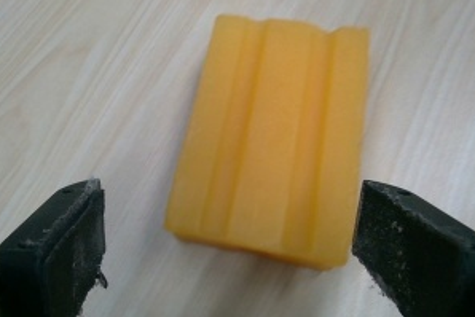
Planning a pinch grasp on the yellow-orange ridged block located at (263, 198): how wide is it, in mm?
68 mm
